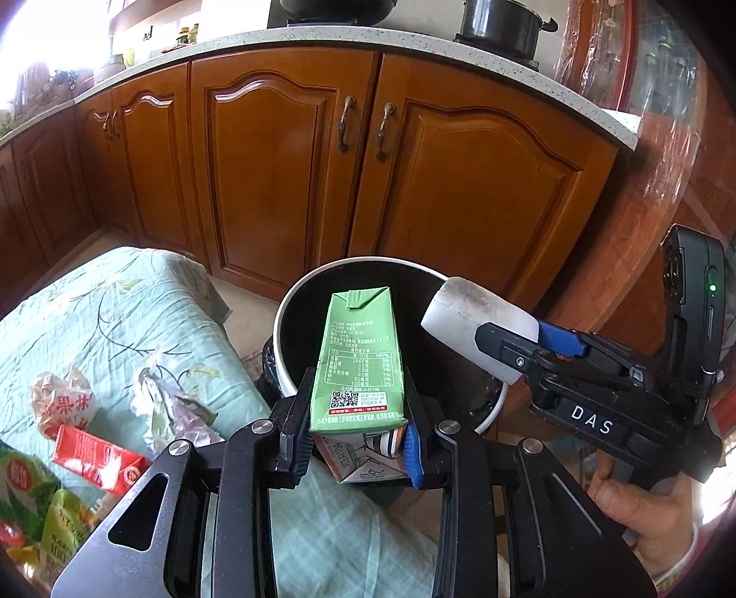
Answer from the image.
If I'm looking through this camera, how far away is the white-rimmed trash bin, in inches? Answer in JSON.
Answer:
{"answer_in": 8.9}
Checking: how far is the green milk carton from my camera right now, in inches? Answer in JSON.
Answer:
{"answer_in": 4.2}
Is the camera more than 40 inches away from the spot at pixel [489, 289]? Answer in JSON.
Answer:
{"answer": false}
